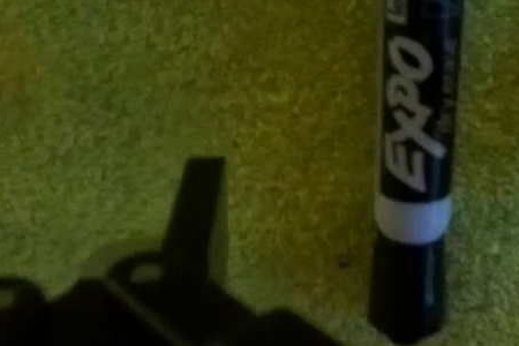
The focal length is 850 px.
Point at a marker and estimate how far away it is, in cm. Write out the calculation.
Position in the image: (414, 52)
Edges: (381, 69), (459, 71)
Size in the image = sqrt((459 - 381)^2 + (71 - 69)^2) = 78 px
Physical size: about 1.6 cm
Depth = focal length * physical size / size in the image = 850 * 1.6 / 78 = 17.4 cm
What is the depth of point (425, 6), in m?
0.168
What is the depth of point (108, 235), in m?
0.221
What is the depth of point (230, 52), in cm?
19.9
